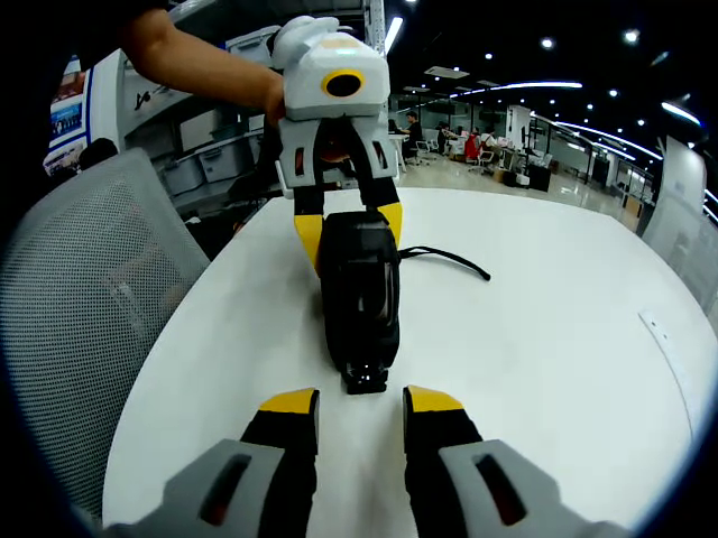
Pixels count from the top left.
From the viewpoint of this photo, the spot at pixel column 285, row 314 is 19.5 cm away.
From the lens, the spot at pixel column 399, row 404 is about 12.9 cm away.
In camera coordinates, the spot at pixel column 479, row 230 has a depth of 31.9 cm.
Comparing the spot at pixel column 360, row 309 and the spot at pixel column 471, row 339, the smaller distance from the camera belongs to the spot at pixel column 360, row 309.
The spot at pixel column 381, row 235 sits 12.7 cm from the camera.
